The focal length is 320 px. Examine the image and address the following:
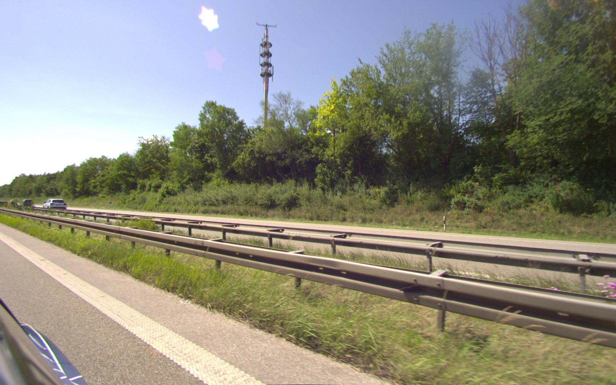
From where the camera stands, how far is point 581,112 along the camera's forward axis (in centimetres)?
2022

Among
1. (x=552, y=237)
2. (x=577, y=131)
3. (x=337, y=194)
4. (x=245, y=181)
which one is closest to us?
(x=552, y=237)

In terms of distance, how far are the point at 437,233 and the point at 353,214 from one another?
425 inches

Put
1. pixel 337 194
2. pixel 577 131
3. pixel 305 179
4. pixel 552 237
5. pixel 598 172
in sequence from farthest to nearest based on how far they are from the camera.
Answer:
1. pixel 305 179
2. pixel 337 194
3. pixel 598 172
4. pixel 577 131
5. pixel 552 237

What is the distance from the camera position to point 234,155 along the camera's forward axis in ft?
168

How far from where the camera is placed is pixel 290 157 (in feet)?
129

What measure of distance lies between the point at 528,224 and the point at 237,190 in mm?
35364

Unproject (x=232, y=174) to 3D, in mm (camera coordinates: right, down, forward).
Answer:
(-12139, -2838, 54730)

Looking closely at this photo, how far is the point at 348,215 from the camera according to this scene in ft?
99.0

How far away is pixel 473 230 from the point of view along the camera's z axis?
2239 centimetres

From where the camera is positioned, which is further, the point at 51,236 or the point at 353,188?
the point at 353,188

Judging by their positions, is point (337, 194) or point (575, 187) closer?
point (575, 187)

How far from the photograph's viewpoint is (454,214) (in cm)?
2456

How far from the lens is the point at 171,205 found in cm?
5534

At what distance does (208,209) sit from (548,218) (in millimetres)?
38529

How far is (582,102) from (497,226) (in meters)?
8.55

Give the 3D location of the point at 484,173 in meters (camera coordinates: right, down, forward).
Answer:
(15.10, -1.44, 26.61)

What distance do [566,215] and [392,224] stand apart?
11279mm

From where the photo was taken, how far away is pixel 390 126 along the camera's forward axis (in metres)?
27.2

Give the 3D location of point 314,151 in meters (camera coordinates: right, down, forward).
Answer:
(1.42, -4.99, 41.02)

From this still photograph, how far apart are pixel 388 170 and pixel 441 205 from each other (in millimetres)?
9084

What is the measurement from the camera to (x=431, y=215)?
25557 mm
